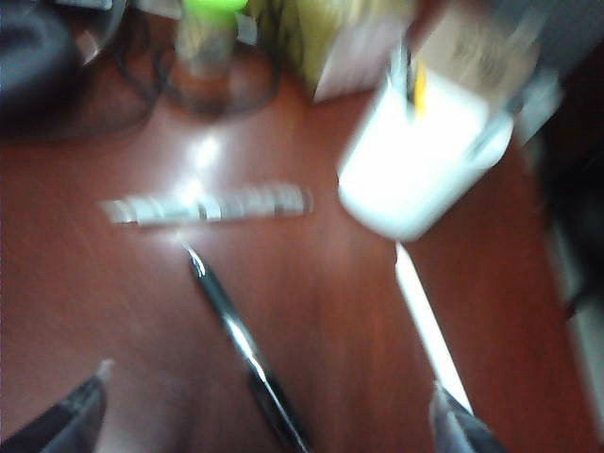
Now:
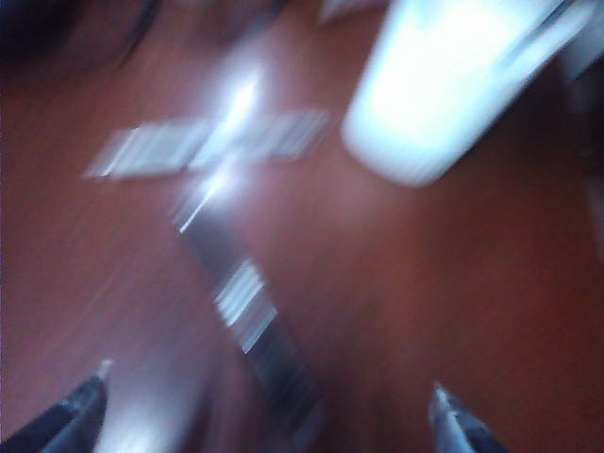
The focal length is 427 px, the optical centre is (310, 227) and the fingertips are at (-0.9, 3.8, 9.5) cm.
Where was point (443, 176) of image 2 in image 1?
[425, 233]
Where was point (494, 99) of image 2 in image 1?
[464, 177]
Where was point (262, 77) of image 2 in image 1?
[263, 147]
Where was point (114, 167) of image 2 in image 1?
[137, 215]
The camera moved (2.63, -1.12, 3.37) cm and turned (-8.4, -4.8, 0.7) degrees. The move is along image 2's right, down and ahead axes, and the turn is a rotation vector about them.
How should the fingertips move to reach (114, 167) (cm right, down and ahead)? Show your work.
Same point in image 1: (137, 215)
Lens distortion: small
With the camera's turn undone = (137, 215) rotated by (8.4, 4.8, -0.7) degrees = (175, 155)
Shift in x = 175 - 114 = 61 px
Pixels from centre = 175 - 310 = -135 px
Depth = (focal length * move right - pixels from centre * move ahead) / shift = (427 * 2.63 - (-135) * 3.37) / 61 = (1123.01 - (-454.95)) / 61 = 1577.96 / 61 = 25.9 cm
Right of the camera = (x - centre x) * depth / focal length = (114 - 310) * 25.9 / 427 = -11.9 cm
Down from the camera = (y - centre y) * depth / focal length = (167 - 227) * 25.9 / 427 = -3.6 cm
Offset = (right, down, depth) - fingertips = (-11.9, -3.6, 25.9) - (-0.9, 3.8, 9.5) = (-11.0, -7.4, 16.4) cm
Between the fingers? no
